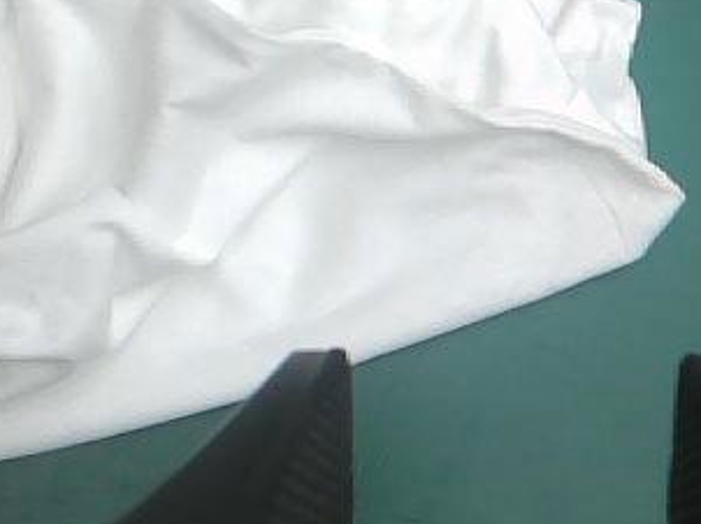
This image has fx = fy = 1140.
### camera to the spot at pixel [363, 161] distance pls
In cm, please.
38

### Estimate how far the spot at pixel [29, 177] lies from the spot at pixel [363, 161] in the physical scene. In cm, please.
10

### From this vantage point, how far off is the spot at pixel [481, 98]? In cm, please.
39

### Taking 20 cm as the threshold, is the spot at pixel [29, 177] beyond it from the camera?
Yes

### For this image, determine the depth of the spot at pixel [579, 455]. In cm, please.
38

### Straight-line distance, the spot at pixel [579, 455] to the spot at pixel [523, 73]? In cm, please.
13

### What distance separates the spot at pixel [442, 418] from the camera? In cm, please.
38

